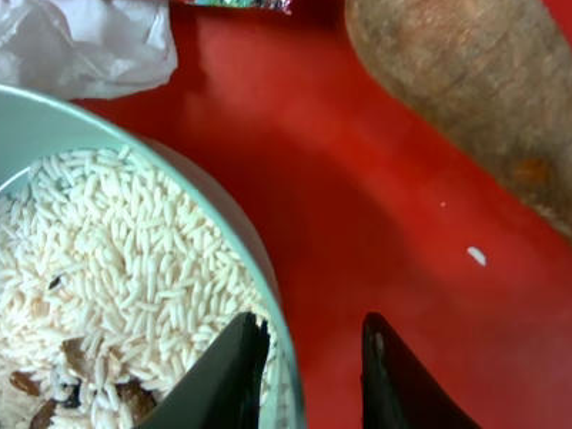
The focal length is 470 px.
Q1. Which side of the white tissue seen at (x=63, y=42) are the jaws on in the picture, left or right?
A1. Right

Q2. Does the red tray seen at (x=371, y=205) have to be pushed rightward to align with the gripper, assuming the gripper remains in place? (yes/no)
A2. No

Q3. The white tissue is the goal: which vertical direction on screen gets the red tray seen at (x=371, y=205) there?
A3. Up

